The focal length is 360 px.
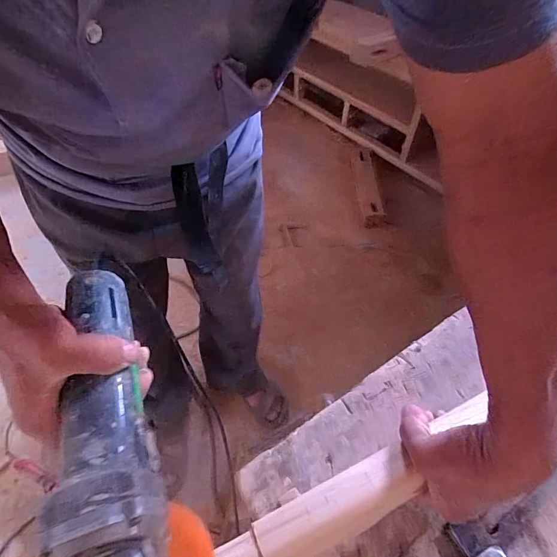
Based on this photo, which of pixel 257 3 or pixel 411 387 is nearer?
pixel 257 3

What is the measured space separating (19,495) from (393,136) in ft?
6.72

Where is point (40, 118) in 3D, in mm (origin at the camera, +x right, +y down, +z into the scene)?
(-164, -110, 249)

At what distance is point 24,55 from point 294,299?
3.971 ft

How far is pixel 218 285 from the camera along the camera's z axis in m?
0.64

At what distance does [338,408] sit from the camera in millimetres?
427

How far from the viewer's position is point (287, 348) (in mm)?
1262

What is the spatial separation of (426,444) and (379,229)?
141.9 centimetres

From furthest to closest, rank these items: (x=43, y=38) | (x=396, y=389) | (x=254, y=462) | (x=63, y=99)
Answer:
1. (x=396, y=389)
2. (x=254, y=462)
3. (x=63, y=99)
4. (x=43, y=38)

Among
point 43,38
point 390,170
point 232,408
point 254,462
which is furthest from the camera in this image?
point 390,170

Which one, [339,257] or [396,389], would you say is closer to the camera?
[396,389]

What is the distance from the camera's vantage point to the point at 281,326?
130.2cm

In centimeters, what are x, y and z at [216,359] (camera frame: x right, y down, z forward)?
(-19.2, 25.1, 111.5)

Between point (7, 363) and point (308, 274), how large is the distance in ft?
4.13

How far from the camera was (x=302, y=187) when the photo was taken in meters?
1.86

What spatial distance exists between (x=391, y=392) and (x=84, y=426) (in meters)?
0.34

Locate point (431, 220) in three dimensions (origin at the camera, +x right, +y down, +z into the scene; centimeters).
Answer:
(65.0, -24.8, 153.1)

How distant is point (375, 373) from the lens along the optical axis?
457 mm

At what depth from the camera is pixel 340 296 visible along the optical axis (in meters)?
1.42

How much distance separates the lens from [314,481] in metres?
0.38

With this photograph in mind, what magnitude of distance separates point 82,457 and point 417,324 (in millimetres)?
1267

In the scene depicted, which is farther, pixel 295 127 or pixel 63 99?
pixel 295 127

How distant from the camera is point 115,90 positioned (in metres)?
0.22
